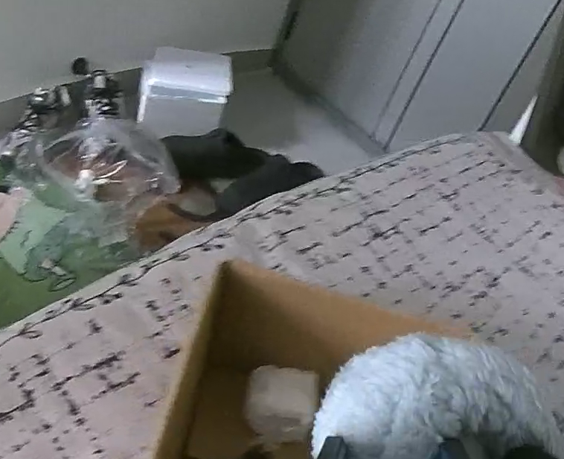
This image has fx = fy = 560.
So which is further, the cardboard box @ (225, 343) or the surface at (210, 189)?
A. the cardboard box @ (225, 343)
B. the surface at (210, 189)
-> B
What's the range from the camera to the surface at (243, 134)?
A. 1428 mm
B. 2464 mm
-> A
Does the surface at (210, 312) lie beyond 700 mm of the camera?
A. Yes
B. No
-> B
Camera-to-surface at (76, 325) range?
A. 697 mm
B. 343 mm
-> B
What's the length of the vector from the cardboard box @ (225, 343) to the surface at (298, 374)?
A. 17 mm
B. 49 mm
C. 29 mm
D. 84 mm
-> B
